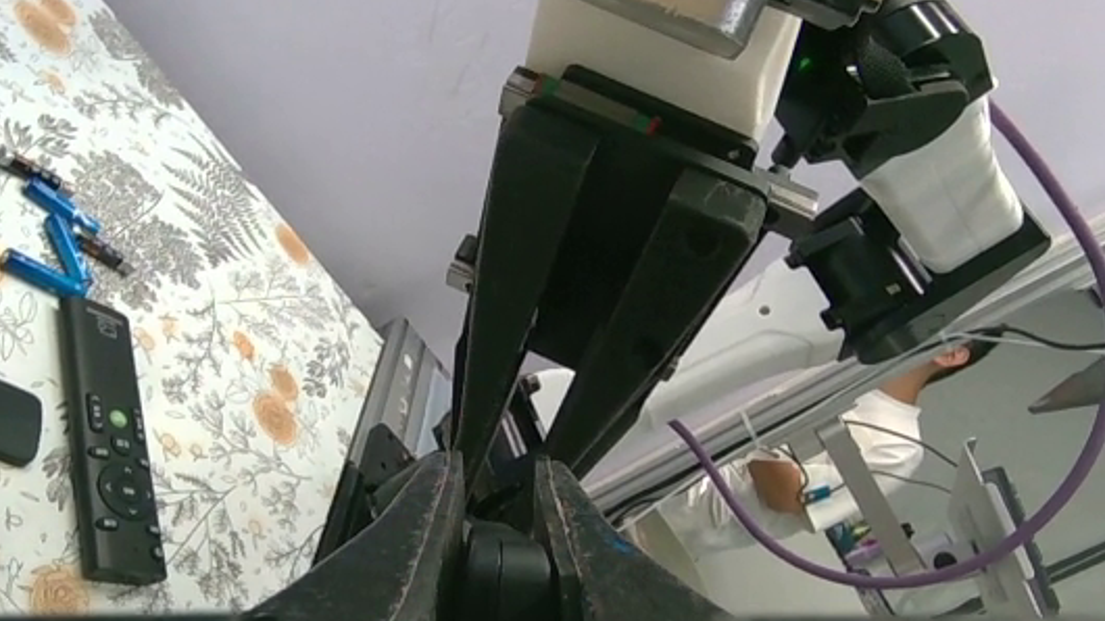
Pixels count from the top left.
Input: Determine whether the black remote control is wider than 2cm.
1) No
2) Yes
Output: 2
